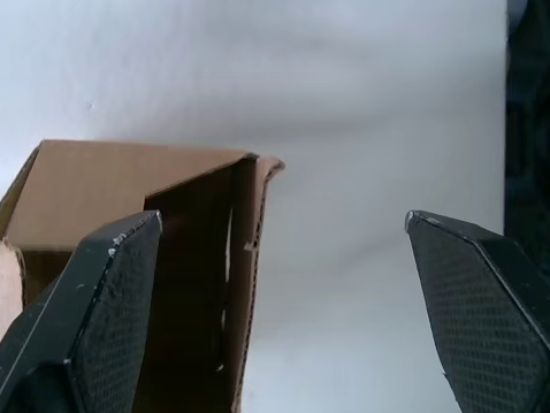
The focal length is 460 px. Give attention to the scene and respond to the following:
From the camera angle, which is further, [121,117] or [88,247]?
[121,117]

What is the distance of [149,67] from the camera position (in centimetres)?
18.4

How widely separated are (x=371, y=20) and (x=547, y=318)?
0.181 metres

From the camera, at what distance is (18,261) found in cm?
9.0

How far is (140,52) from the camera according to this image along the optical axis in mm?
182

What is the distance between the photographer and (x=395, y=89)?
22.2 centimetres

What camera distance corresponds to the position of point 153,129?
18.7cm

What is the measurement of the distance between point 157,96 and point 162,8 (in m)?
0.037

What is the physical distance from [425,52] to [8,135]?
7.60 inches

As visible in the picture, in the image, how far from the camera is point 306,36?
0.670ft

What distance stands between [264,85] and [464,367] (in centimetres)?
14.9

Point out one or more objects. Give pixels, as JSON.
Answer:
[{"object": "box", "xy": [109, 181]}]

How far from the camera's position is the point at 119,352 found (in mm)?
71

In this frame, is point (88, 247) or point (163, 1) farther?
point (163, 1)

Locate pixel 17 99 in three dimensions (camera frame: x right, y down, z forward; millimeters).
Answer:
(-101, -42, 169)

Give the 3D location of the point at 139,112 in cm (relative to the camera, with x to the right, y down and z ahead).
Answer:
(-5.6, -4.0, 18.5)

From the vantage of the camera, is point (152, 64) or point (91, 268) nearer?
point (91, 268)

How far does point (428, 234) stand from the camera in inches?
3.78
